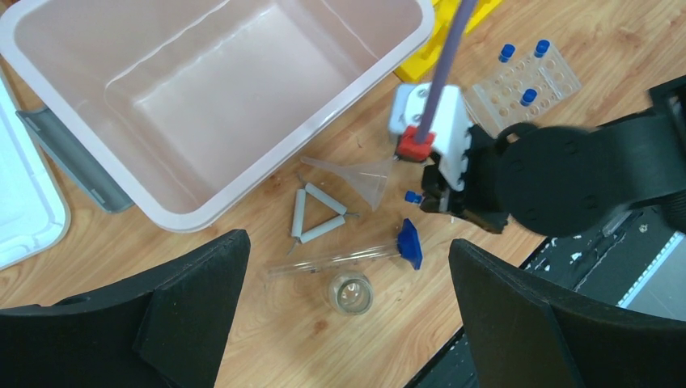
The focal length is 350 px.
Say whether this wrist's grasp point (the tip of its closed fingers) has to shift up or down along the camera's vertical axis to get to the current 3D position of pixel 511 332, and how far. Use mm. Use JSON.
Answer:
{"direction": "down", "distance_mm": 17}

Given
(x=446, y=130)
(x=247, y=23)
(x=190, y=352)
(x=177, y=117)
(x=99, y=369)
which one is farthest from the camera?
(x=247, y=23)

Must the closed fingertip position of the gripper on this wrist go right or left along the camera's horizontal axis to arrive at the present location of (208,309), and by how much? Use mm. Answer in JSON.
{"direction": "left", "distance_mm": 44}

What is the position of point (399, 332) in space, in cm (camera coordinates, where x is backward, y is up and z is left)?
(-40.2, -15.6, -5.8)

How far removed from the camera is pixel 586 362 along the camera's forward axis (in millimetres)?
63

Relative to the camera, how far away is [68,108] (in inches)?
9.72

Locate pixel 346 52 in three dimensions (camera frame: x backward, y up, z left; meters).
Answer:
(-0.428, 0.179, 0.003)

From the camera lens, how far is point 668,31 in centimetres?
51.9

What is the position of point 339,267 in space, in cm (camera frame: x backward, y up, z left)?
(-40.3, -8.0, 1.1)

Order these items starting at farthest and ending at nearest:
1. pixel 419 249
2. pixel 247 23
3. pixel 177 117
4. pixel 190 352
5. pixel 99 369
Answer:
1. pixel 247 23
2. pixel 177 117
3. pixel 419 249
4. pixel 190 352
5. pixel 99 369

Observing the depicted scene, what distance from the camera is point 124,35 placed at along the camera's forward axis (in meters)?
0.326

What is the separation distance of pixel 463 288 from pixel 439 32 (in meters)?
0.384

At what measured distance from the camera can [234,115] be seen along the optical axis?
0.407 m

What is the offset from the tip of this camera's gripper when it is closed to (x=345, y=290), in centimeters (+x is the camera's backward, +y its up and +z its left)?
(-22.9, -8.2, 0.3)

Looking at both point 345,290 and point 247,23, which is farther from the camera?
point 247,23

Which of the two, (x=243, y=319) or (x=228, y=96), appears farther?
(x=228, y=96)

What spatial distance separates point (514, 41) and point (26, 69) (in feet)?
1.742

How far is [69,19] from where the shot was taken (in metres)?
0.281

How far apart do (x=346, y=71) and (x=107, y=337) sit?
1.355 ft

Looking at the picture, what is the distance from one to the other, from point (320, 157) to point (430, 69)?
18.5 centimetres

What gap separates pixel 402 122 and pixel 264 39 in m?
0.279

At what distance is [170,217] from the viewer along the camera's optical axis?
0.810 ft

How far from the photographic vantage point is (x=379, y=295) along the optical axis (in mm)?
405

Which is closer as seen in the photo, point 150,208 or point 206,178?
point 150,208

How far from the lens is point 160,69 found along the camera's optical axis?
38.5 cm

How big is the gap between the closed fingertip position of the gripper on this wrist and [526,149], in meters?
0.105

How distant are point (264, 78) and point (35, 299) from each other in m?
0.338
